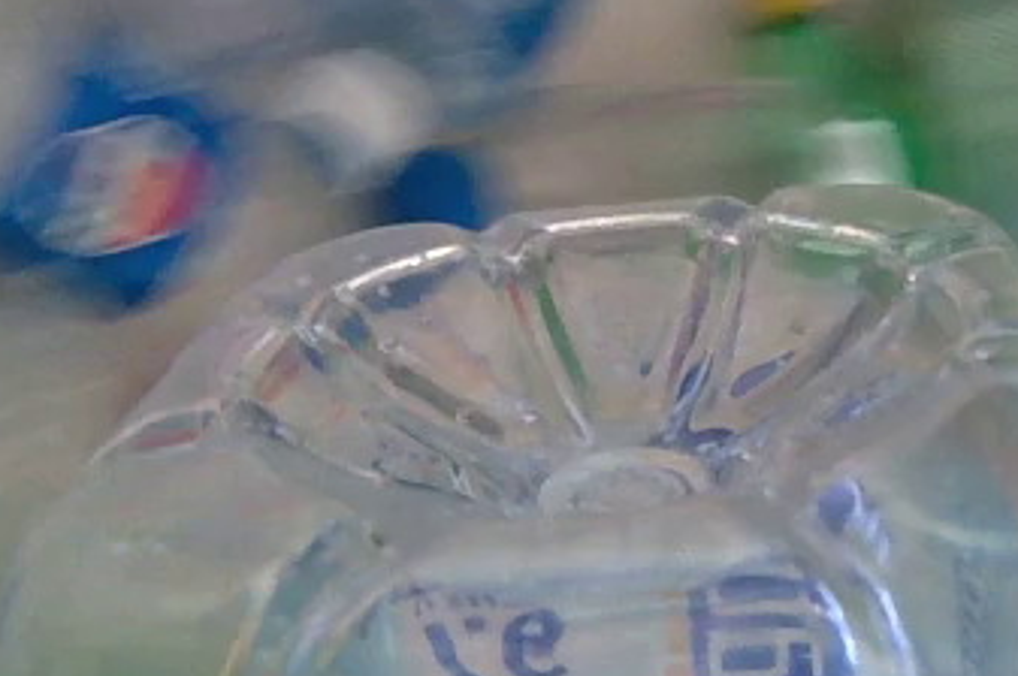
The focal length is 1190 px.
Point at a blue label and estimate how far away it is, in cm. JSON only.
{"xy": [110, 203], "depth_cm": 24.1}
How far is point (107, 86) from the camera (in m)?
0.240
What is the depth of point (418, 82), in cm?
31.0
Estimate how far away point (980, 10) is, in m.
0.449
